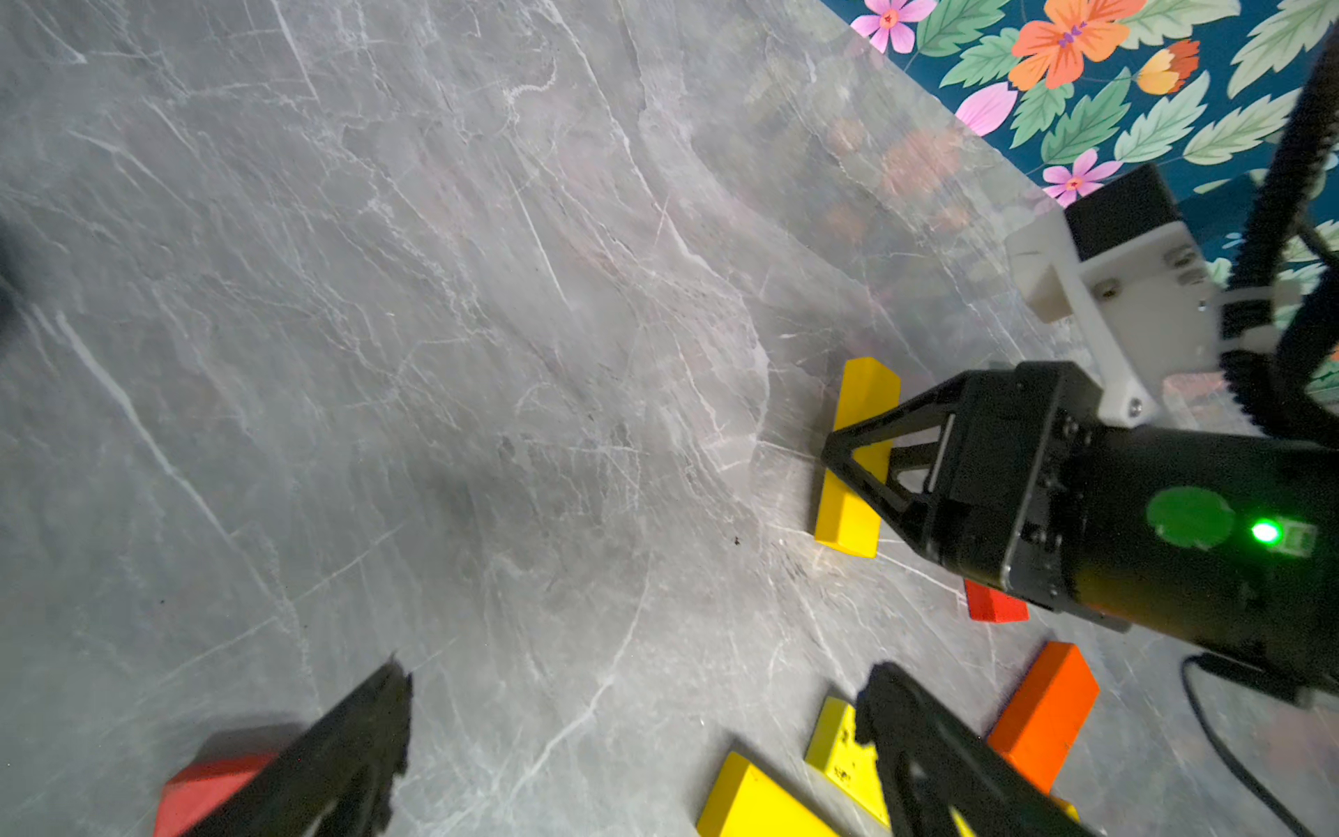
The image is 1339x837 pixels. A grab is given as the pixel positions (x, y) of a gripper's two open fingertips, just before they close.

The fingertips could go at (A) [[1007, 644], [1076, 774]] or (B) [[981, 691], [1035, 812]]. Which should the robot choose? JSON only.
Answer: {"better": "A", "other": "slips"}

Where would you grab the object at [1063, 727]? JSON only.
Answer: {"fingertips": [[1036, 614], [1052, 803]]}

